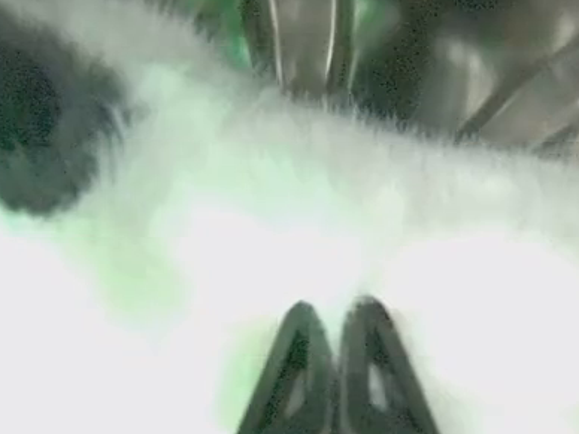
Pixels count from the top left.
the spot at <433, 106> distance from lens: 335 millimetres.
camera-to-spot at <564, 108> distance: 325 millimetres.
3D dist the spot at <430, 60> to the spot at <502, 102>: 38 millimetres.
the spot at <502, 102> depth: 328 millimetres.
